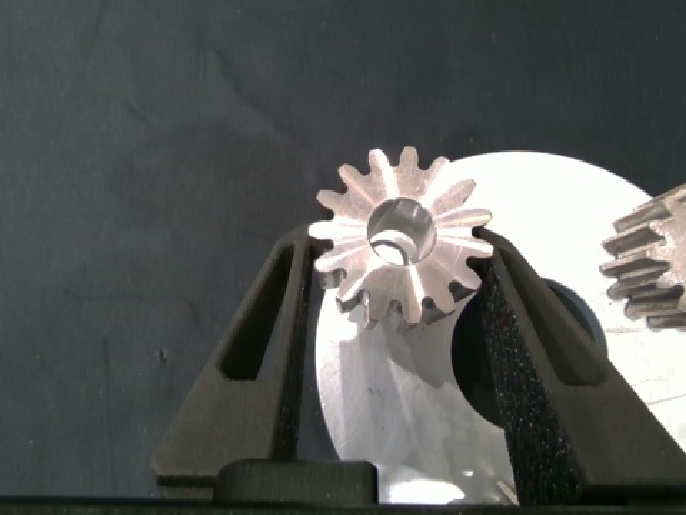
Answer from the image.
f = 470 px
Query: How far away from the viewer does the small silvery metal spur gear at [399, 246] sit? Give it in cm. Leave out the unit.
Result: 11.6
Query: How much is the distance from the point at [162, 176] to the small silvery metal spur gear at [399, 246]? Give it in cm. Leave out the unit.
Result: 10.3
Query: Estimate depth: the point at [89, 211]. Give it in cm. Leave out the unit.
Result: 17.2
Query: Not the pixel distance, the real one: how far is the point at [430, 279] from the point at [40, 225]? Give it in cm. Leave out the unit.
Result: 14.9
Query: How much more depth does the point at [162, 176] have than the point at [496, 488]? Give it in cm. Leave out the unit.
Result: 3.0
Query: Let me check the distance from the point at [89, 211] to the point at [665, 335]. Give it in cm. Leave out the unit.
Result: 20.5
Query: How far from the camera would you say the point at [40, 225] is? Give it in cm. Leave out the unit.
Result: 17.2
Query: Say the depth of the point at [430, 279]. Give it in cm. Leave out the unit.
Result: 10.4
